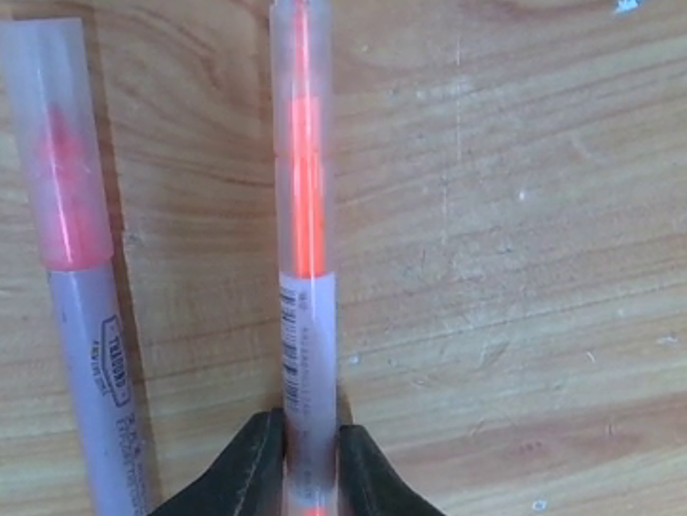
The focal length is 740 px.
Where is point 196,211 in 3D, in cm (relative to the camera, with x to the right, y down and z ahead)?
(-2.6, -0.8, 13.2)

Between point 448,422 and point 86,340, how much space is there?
0.074m

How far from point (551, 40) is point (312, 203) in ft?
0.161

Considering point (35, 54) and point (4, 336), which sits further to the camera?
point (4, 336)

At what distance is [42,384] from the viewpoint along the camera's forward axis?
0.138 metres

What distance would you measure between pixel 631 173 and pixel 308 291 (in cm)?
6.3

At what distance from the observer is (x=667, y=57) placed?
0.135 meters

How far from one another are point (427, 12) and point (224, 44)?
34 millimetres

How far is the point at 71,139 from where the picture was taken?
0.117 m

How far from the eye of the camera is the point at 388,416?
0.150 meters

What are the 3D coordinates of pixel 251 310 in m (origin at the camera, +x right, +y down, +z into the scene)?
(-0.017, 0.010, 0.139)

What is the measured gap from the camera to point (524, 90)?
134 mm

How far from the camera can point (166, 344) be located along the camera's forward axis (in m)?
0.139

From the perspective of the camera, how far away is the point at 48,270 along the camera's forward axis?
124 millimetres

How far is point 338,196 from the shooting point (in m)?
0.135

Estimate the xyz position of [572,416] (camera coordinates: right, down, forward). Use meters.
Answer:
(0.048, 0.033, 0.156)

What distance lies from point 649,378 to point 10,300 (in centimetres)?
12.8

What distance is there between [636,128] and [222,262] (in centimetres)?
7.8

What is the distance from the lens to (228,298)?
0.453 feet

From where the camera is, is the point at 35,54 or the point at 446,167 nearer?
the point at 35,54

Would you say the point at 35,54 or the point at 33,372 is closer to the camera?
the point at 35,54
